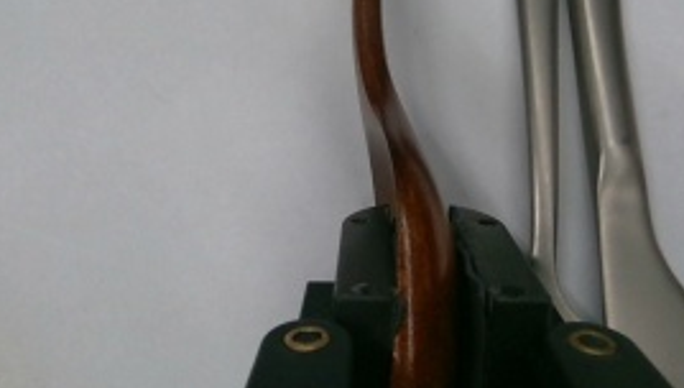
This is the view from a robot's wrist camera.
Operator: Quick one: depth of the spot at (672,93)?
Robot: The spot at (672,93) lies at roughly 123 mm from the camera.
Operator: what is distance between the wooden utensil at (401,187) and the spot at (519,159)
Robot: distance from the wooden utensil at (401,187) to the spot at (519,159) is roughly 45 mm
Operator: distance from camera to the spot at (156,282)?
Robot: Looking through the camera, the spot at (156,282) is about 121 mm away.
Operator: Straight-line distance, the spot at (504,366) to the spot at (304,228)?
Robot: The vector from the spot at (504,366) to the spot at (304,228) has a length of 62 mm.
